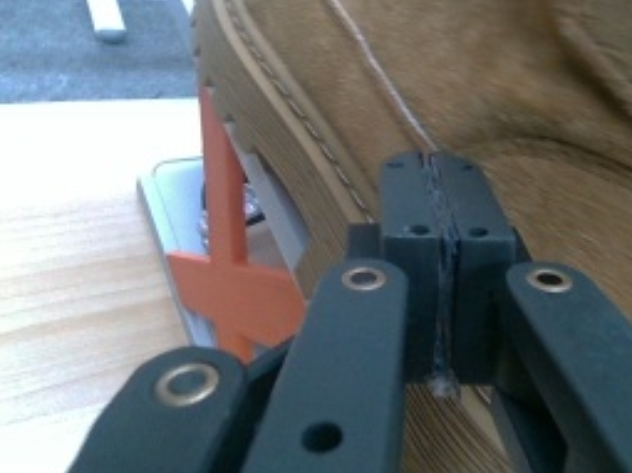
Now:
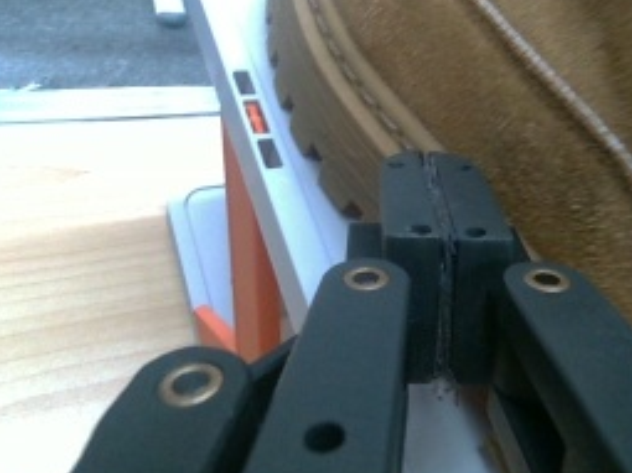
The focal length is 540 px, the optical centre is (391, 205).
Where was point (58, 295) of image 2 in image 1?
[48, 248]
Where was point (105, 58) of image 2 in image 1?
[44, 74]
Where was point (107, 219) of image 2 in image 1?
[85, 187]
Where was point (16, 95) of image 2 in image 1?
out of view
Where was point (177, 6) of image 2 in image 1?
[116, 23]
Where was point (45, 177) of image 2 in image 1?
[28, 154]
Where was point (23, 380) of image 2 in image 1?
[24, 312]
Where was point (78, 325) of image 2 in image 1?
[67, 270]
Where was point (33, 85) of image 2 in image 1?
out of view
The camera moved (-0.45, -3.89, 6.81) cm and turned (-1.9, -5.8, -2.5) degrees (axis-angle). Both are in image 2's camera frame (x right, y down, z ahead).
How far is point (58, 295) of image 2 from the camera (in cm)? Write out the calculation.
Match in image 1: (48, 248)
Lens distortion: small
Corrected for the turn = (48, 248) rotated by (1.9, 5.8, 2.5) degrees = (120, 215)
Shift in y = 215 − 295 = -80 px
Pixels from centre = 215 − 205 = 10 px
Depth = (focal length × move down − pixels from centre × move ahead) ÷ shift = (540 × (-3.89) − 10 × 6.81) ÷ (-80) = (-2100.6 − 68.1) ÷ (-80) = -2168.7 ÷ (-80) = 27.1 cm
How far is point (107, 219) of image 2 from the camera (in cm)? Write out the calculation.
Match in image 1: (85, 187)
Lens distortion: small
Corrected for the turn = (85, 187) rotated by (1.9, 5.8, 2.5) degrees = (154, 159)
Shift in y = 159 − 219 = -60 px
Pixels from centre = 159 − 205 = -46 px
Depth = (focal length × move down − pixels from centre × move ahead) ÷ shift = (540 × (-3.89) − (-46) × 6.81) ÷ (-60) = (-2100.6 − (-313.26)) ÷ (-60) = -1787.34 ÷ (-60) = 29.8 cm
